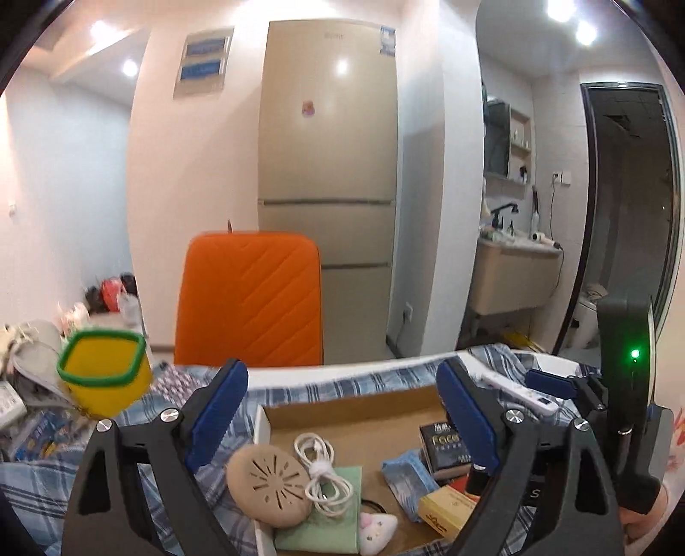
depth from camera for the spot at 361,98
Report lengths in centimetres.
Roughly 79.2 cm

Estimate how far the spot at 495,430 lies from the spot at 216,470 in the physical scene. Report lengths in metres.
Roughly 0.254 m

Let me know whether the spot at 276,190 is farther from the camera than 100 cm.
No

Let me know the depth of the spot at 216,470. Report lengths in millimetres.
Roughly 191 mm

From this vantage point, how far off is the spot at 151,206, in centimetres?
Roughly 118.6 cm

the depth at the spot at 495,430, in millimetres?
Roughly 63 mm

